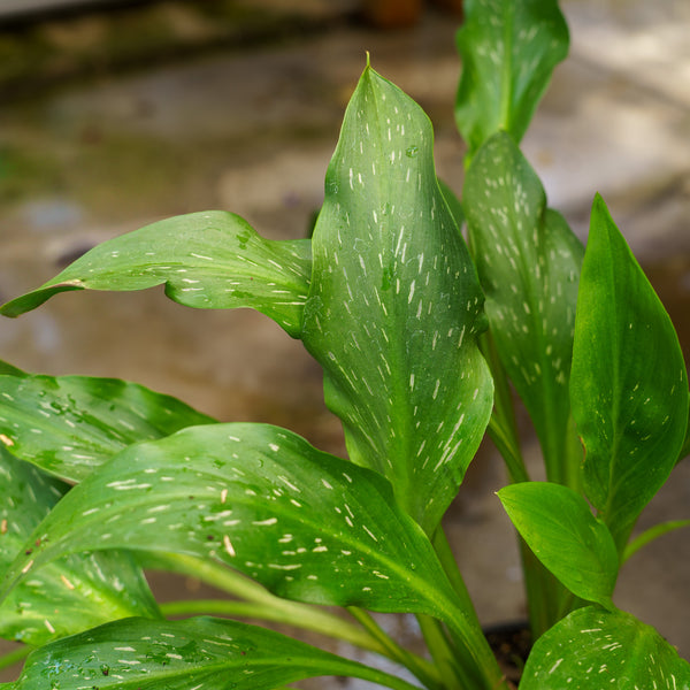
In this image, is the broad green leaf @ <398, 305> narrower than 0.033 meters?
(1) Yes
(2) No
2
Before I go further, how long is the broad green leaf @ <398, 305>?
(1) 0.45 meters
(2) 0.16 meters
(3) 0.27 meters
2
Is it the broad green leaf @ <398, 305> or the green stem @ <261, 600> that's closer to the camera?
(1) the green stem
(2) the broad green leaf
2
